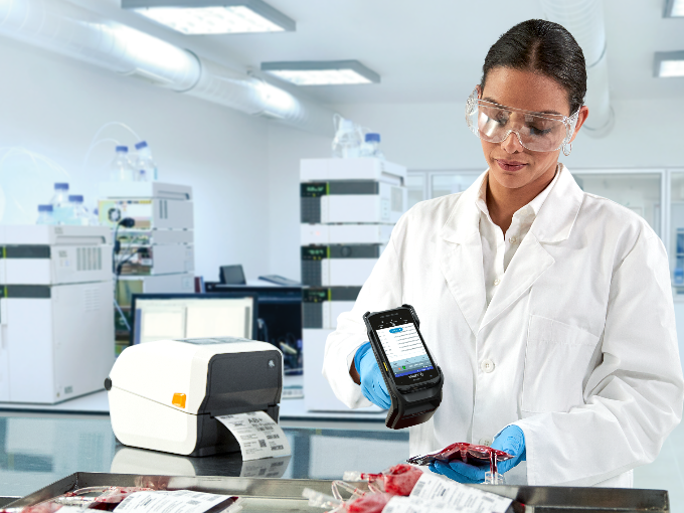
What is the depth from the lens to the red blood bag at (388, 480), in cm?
95.2
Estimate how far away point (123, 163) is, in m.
5.02
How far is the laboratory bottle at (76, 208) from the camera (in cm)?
441.0
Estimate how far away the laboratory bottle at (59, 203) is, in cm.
450.8
